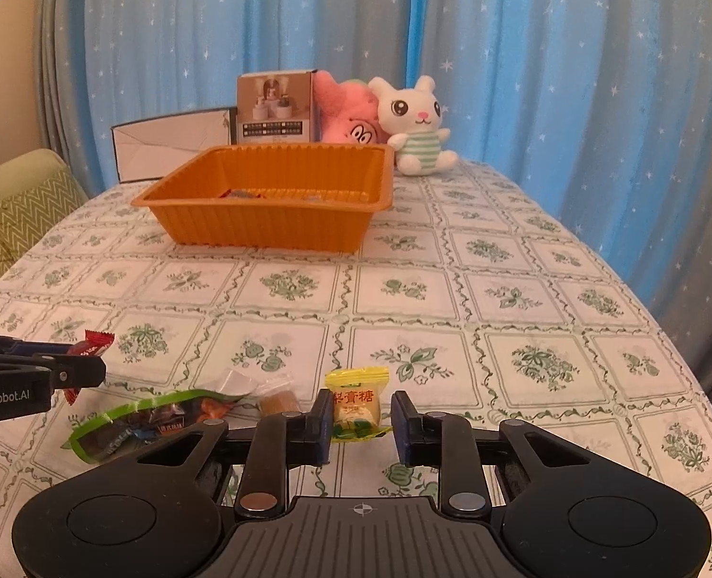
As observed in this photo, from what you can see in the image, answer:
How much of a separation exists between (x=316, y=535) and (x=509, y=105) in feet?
2.95

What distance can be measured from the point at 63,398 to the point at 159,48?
3.709 feet

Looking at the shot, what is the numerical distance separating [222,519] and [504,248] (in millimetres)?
399

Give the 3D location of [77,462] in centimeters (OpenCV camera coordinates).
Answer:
(-17.2, 10.2, 14.9)

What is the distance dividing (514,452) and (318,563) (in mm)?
51

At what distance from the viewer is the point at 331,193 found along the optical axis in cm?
48.6

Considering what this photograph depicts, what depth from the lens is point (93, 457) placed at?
0.13 meters

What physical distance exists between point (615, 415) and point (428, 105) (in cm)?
53.9

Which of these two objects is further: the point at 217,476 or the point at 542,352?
the point at 542,352

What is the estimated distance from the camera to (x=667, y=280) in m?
0.78

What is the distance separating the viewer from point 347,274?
0.33m

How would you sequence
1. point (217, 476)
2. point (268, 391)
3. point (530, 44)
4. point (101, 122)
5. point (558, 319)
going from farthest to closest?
point (101, 122)
point (530, 44)
point (558, 319)
point (268, 391)
point (217, 476)

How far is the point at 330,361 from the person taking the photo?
234 millimetres

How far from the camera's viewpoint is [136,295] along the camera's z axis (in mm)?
294

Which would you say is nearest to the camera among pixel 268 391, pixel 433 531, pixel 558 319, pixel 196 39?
pixel 433 531

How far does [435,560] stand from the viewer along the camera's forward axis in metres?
0.04

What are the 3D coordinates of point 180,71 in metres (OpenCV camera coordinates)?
(-0.526, -0.667, 0.832)

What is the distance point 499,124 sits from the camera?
73.9cm

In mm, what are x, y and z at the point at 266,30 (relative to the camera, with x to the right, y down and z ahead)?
(-244, -712, 765)

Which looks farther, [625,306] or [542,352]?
[625,306]

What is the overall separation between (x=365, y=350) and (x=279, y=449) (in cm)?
17.2

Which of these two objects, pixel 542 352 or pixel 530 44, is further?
pixel 530 44

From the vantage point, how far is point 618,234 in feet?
2.44
